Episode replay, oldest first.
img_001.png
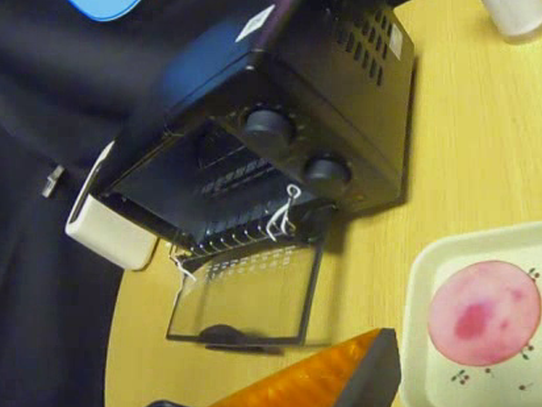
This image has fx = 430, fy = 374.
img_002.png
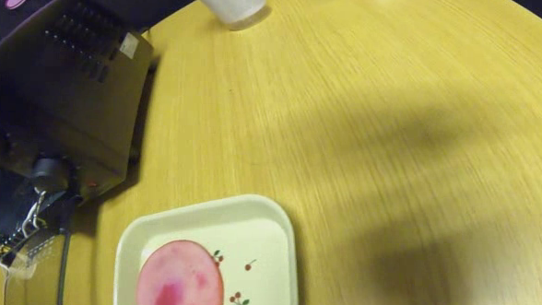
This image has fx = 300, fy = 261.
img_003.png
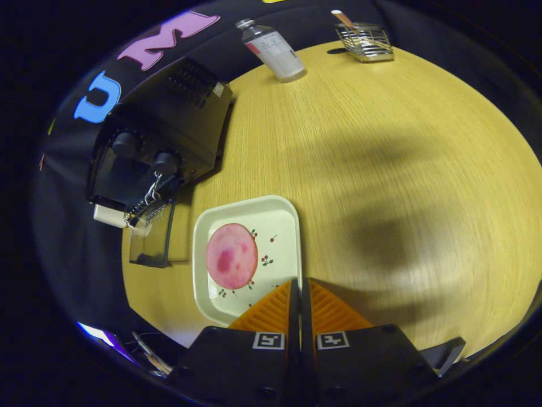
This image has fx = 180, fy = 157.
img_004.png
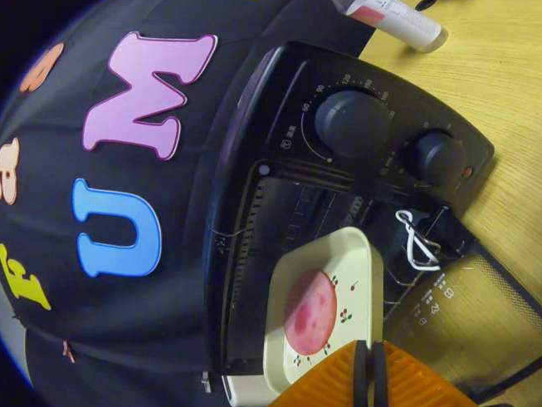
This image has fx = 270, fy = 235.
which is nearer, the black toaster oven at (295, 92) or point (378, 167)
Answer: black toaster oven at (295, 92)
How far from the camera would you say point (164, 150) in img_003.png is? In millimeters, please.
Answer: 199
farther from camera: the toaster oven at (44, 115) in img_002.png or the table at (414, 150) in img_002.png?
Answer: toaster oven
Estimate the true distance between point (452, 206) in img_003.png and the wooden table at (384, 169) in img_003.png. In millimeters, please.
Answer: 72
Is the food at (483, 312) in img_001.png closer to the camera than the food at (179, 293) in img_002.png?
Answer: No.
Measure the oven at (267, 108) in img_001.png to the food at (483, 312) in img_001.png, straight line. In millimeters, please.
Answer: 216
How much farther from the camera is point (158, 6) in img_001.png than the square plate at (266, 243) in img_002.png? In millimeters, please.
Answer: 682
